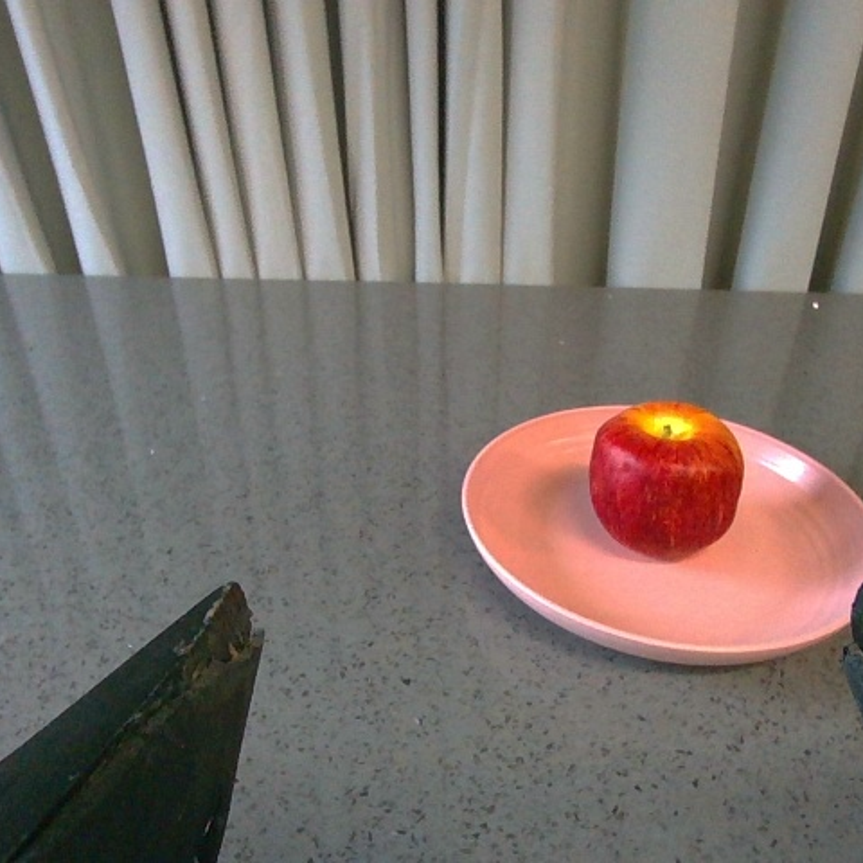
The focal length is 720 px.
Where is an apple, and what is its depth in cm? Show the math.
Position in the image: (666, 479)
Opposite edges: (667, 401), (667, 560)
Span in the image = 560 − 401 = 159 px
True span ≈ 7.5 cm
Depth = focal length × true span ÷ span in the image = 720 × 7.5 ÷ 159 = 34.0 cm
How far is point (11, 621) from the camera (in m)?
0.31
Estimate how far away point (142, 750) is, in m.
0.07
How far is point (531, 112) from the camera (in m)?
0.64
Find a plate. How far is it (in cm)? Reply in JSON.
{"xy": [765, 596], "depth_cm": 32.6}
